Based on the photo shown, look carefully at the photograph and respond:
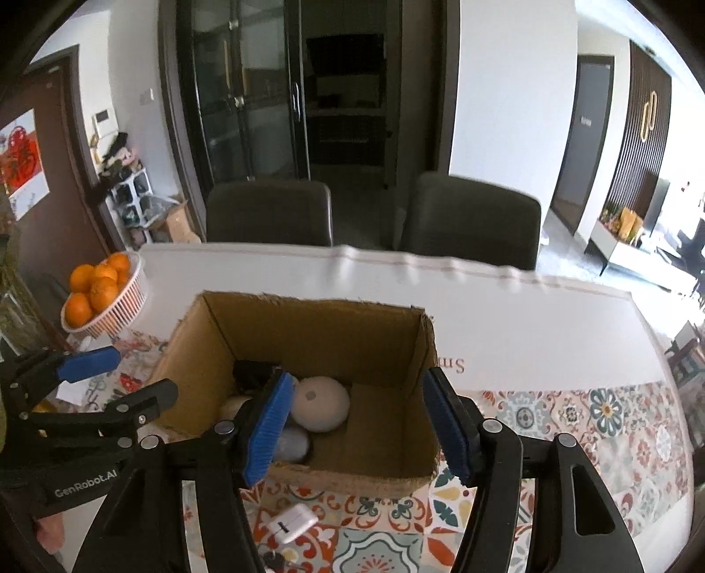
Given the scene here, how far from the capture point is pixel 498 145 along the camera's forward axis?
0.991 meters

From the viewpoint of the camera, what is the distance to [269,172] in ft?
4.549

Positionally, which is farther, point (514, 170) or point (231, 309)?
point (514, 170)

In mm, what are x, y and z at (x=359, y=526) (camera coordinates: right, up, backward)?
(3, -238, -219)

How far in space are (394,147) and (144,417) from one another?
1.567 metres

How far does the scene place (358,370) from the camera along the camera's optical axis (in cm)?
31.1

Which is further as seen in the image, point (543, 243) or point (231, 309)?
point (543, 243)

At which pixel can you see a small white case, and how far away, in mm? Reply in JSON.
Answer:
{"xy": [293, 522], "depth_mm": 189}

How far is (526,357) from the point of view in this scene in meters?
0.366

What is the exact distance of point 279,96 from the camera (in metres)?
1.049

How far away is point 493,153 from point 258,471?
1397 millimetres

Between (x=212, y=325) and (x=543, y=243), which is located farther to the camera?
(x=543, y=243)

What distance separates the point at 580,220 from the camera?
1.971 m

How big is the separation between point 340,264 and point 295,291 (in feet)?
0.354

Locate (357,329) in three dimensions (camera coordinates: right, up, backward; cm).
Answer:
(0.1, -2.4, -25.9)

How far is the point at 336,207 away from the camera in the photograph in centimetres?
225.6

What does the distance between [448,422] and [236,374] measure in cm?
31.2

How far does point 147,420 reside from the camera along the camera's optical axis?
10.1cm
